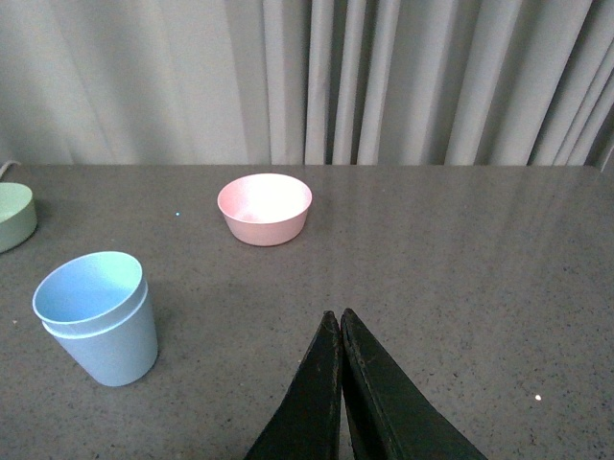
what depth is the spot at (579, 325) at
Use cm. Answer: 37.8 centimetres
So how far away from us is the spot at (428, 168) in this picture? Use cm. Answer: 66.7 centimetres
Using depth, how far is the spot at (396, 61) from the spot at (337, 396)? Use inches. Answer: 22.9 inches
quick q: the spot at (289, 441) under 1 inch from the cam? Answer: No
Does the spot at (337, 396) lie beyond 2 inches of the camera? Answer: Yes
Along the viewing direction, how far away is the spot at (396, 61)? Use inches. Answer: 22.1 inches
